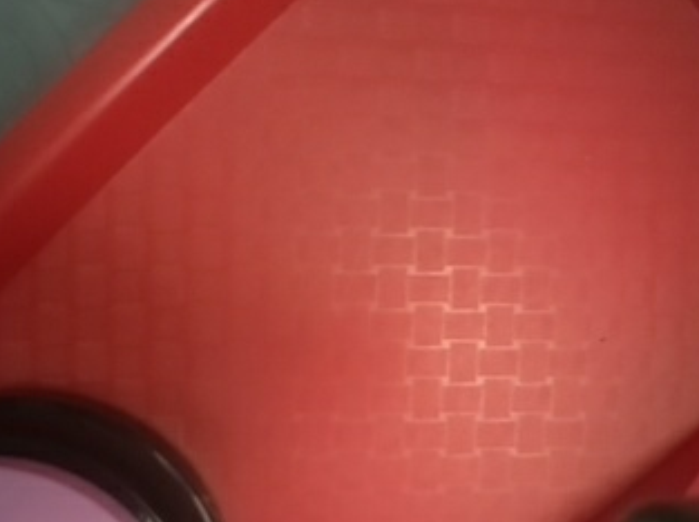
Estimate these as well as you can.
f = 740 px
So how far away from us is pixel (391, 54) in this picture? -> Roughly 0.162 m.
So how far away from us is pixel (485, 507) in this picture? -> Roughly 0.162 m.
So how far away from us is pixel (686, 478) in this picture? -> Roughly 0.162 m.
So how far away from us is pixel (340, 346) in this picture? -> Roughly 0.159 m.
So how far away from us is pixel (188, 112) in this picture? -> Roughly 0.156 m.
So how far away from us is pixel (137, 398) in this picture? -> Roughly 0.152 m.
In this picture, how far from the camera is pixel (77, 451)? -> The camera is 0.131 m from pixel (77, 451).
